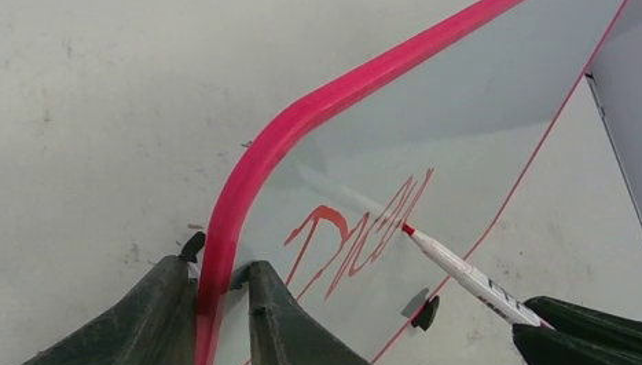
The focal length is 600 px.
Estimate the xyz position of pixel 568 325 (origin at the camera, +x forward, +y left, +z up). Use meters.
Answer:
(0.272, -0.106, -0.062)

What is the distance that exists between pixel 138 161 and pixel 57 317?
0.123 metres

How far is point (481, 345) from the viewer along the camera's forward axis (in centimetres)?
56.6

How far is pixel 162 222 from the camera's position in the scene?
399 mm

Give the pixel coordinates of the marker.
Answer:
(462, 274)

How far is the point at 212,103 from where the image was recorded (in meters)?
0.469

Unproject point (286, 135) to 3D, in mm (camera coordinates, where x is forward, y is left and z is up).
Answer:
(121, 7, 9)

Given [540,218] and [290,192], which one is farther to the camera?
[540,218]

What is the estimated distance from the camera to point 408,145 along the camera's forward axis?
0.648ft

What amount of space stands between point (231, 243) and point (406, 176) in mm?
107

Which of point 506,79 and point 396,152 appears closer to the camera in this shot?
point 396,152

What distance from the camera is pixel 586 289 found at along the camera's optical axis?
2.369 ft

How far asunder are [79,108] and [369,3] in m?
0.379

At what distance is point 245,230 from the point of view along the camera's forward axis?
0.127 m

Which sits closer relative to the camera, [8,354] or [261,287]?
[261,287]

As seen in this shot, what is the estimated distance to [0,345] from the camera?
303 millimetres

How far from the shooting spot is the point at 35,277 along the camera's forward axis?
329 millimetres

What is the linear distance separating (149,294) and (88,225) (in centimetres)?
27.9
